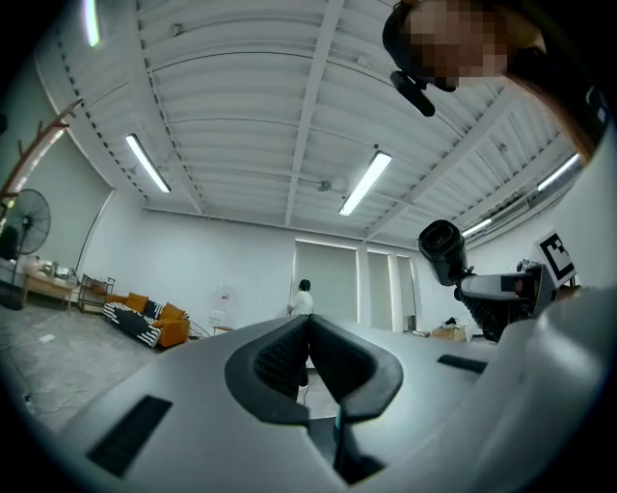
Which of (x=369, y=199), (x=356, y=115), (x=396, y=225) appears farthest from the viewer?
(x=396, y=225)

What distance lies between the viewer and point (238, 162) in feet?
6.87

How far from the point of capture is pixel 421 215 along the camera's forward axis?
9.714 feet

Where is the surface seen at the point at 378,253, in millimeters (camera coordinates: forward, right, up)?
(4162, 2093, -231)

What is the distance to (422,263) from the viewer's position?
4218mm

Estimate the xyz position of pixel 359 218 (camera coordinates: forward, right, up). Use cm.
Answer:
(337.3, 120.2, 67.8)

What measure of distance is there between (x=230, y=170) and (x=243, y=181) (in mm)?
312

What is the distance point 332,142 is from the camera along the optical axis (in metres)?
1.77

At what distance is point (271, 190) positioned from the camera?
2.72 meters

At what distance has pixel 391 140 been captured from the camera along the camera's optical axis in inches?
62.46

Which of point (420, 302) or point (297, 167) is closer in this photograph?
point (297, 167)

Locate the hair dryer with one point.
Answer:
(445, 249)

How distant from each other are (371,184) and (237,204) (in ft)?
9.47

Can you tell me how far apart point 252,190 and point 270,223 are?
98.3cm

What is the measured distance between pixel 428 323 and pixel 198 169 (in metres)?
7.09

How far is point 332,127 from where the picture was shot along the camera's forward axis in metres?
1.56

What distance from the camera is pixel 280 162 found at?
211.6 cm

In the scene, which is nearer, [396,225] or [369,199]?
[369,199]
